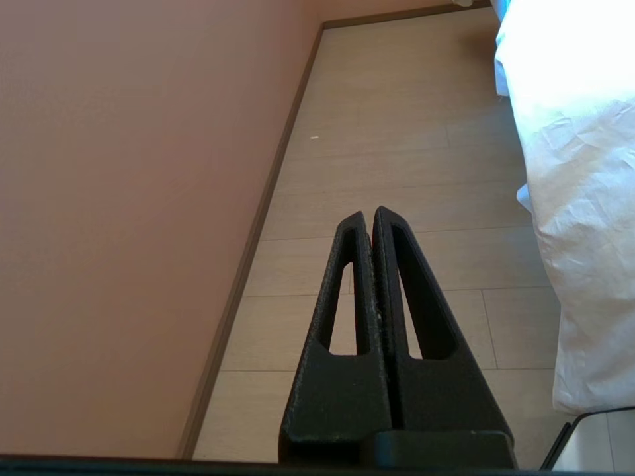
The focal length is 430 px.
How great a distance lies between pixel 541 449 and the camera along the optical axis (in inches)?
26.60

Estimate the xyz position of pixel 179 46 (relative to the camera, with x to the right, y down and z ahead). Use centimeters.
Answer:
(-24.6, -34.3, 78.1)

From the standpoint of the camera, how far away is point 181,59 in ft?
2.576

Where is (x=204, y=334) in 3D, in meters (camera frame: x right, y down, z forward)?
(-0.219, 0.188, 0.838)

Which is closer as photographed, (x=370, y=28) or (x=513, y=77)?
(x=513, y=77)

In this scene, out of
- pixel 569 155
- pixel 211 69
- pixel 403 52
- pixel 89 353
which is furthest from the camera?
pixel 403 52

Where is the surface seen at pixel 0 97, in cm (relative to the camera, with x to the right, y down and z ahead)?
(-30.3, -13.5, 42.1)

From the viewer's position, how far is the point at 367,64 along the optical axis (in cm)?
176.6

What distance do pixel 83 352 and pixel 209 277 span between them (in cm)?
35.7

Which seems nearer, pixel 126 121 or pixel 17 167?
pixel 17 167

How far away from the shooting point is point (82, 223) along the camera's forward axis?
526mm

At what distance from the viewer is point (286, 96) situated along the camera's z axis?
1.460m

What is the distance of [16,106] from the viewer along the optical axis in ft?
1.435

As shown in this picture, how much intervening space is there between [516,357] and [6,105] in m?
0.851

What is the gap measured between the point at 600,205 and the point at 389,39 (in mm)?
1721

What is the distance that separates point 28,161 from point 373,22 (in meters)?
1.970

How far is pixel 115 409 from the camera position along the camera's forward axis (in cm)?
57.8

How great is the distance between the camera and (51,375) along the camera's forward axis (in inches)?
18.78

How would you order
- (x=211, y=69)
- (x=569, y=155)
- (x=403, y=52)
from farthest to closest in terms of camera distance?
(x=403, y=52), (x=211, y=69), (x=569, y=155)

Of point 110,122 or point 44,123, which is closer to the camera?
point 44,123

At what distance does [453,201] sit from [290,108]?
2.232 ft

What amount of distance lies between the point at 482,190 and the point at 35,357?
103.0 cm

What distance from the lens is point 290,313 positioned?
3.188 feet
